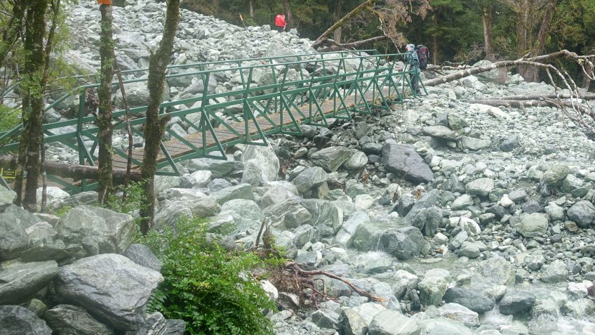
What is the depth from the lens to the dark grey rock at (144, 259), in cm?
373.2
